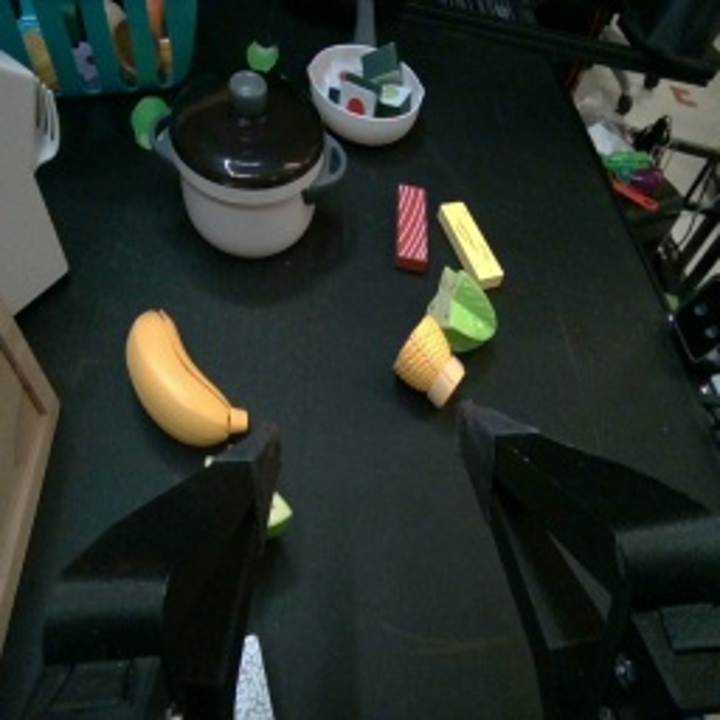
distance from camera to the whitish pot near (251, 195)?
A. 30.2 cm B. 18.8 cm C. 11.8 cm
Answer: A
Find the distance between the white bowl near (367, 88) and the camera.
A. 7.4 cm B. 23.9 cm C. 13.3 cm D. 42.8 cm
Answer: D
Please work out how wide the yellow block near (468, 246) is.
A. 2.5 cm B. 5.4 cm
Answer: A
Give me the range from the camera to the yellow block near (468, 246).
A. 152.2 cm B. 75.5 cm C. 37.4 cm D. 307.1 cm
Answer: C
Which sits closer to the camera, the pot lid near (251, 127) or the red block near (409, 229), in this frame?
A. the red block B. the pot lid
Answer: B
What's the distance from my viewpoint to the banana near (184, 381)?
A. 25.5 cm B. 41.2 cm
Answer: A
